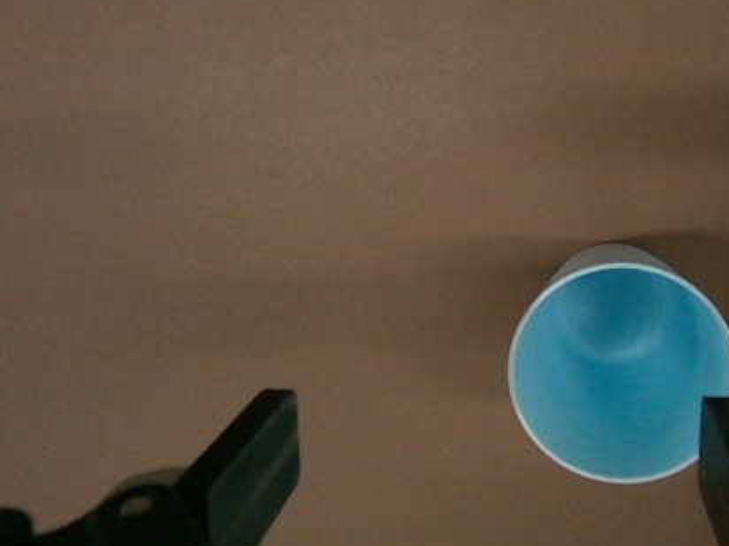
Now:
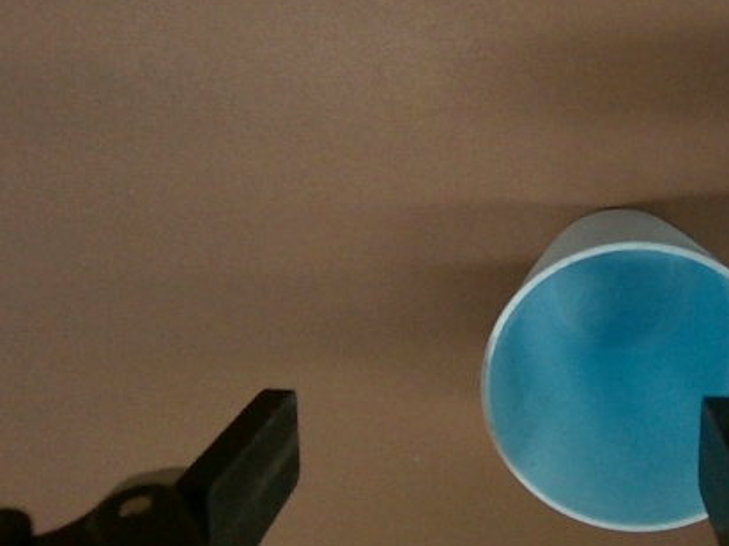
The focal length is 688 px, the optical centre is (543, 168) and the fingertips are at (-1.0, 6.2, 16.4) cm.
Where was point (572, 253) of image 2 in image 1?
[575, 269]
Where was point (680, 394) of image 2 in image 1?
[661, 390]
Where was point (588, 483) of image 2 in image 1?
[591, 450]
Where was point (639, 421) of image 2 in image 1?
[630, 407]
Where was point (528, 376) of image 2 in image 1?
[542, 371]
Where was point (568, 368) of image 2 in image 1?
[574, 367]
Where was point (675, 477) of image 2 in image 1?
[659, 446]
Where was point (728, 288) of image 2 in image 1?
[697, 306]
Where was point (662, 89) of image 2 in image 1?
[645, 147]
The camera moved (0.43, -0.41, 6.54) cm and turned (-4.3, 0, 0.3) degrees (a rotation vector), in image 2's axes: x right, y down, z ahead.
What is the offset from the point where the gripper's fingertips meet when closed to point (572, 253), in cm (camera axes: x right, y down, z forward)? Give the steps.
Match in image 1: (575, 269)
Lens distortion: small
With the camera's turn undone = (575, 269) rotated by (4.3, 0, -0.3) degrees = (575, 217)
Shift in y = 217 - 253 = -36 px
Pixels from centre = 217 - 168 = 49 px
Depth = (focal length · move down - pixels from centre · move ahead) / shift = (688 · (-0.41) - 49 · 6.54) / (-36) = (-282.08 - 320.46) / (-36) = -602.54 / (-36) = 16.7 cm
Right of the camera = (x - centre x) · depth / focal length = (572 - 543) · 16.7 / 688 = 0.7 cm
Down from the camera = (y - centre y) · depth / focal length = (253 - 168) · 16.7 / 688 = 2.1 cm
Offset = (right, down, depth) - fingertips = (0.7, 2.1, 16.7) - (-1.0, 6.2, 16.4) = (1.7, -4.1, 0.3) cm
Would the fingertips close on that exact spot? no
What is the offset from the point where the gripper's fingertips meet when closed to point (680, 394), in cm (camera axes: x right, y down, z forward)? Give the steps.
Match in image 1: (661, 390)
Lens distortion: small
With the camera's turn undone = (661, 390) rotated by (4.3, 0, -0.3) degrees = (660, 334)
Shift in y = 334 - 394 = -60 px
Pixels from centre = 334 - 168 = 166 px
Depth = (focal length · move down - pixels from centre · move ahead) / shift = (688 · (-0.41) - 166 · 6.54) / (-60) = (-282.08 - 1085.64) / (-60) = -1367.72 / (-60) = 22.8 cm
Right of the camera = (x - centre x) · depth / focal length = (680 - 543) · 22.8 / 688 = 4.5 cm
Down from the camera = (y - centre y) · depth / focal length = (394 - 168) · 22.8 / 688 = 7.5 cm
Offset = (right, down, depth) - fingertips = (4.5, 7.5, 22.8) - (-1.0, 6.2, 16.4) = (5.5, 1.3, 6.4) cm
Would the fingertips close on that exact spot? no
